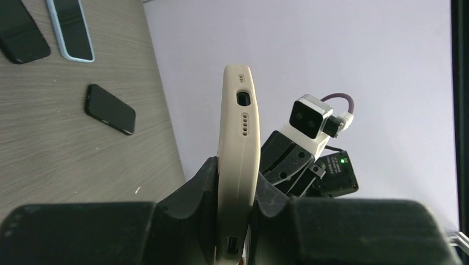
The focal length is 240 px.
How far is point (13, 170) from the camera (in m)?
0.351
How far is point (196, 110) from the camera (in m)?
0.885
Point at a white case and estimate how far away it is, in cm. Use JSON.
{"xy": [56, 23], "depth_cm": 45.2}
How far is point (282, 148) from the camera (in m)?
0.280
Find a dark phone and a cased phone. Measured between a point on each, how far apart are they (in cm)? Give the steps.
Dark phone: pixel (104, 107), depth: about 54.2 cm
Cased phone: pixel (240, 127), depth: about 9.0 cm
Gap in the image plane: about 30.4 cm
Depth gap = 54.2 - 9.0 = 45.2 cm
Straight-line distance = sqrt(gap in the image plane^2 + depth gap^2) = sqrt(30.4^2 + 45.2^2) = 54.5 cm
